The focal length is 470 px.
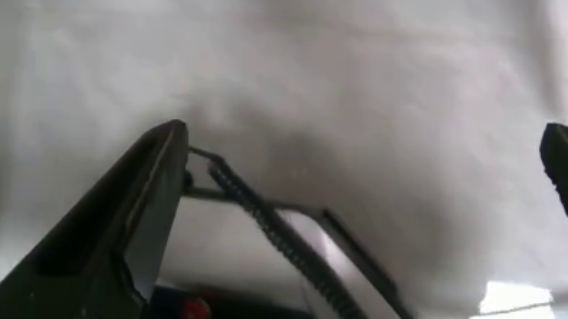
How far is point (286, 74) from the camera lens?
738mm

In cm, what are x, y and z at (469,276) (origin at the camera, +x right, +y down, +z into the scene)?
(26.4, 16.8, 65.0)

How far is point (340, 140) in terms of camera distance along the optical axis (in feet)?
2.320

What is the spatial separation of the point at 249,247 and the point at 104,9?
0.493 metres

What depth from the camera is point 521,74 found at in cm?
63.9

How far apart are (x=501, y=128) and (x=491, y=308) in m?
0.257

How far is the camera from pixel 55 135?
0.851 metres

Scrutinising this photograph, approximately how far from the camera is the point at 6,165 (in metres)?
0.859

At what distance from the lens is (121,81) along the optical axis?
2.692 feet

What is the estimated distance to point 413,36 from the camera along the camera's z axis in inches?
26.96

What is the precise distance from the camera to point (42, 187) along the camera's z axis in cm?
85.9

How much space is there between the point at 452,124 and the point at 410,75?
0.095 meters

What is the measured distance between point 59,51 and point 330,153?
0.513 meters

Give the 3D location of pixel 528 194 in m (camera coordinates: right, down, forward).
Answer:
(0.343, 0.050, 0.629)

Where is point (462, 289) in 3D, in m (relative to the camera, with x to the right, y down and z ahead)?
(0.255, 0.186, 0.653)

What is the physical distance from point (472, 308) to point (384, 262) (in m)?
0.139

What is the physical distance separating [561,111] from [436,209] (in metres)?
0.224

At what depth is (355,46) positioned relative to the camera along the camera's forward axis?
709mm
